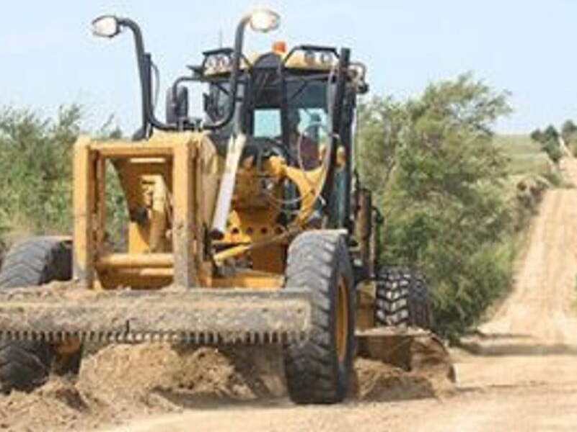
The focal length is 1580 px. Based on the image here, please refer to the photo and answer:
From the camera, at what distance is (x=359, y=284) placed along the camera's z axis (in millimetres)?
17150

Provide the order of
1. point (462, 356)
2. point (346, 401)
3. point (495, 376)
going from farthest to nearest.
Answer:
point (462, 356) → point (495, 376) → point (346, 401)

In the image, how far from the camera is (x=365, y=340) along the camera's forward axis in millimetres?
15252

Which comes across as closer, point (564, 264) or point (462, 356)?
point (462, 356)

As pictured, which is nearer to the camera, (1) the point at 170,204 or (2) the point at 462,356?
(1) the point at 170,204

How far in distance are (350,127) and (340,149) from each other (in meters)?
0.65

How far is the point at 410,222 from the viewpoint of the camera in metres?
37.9

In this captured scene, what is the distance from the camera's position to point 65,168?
27.1m

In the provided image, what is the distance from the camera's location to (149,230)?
45.3ft

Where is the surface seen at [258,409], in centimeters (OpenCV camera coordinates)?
(-24, 158, 1292)

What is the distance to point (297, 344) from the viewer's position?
500 inches

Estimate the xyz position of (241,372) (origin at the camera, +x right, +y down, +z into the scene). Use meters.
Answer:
(-0.43, 1.46, 14.71)

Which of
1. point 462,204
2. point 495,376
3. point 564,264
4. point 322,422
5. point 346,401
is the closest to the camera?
point 322,422

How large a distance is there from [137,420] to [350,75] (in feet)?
18.2

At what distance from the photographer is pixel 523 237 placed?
74693 mm

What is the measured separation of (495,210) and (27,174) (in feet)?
75.4

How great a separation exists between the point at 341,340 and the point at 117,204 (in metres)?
5.92

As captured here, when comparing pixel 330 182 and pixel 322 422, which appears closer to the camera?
pixel 322 422

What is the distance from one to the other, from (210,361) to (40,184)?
36.3ft

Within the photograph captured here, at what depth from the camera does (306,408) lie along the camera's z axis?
12.7 meters

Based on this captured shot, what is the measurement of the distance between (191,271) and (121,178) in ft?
4.13

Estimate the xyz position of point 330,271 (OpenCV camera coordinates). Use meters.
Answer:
(0.34, 0.45, 12.86)

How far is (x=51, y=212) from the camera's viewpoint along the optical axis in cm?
2371
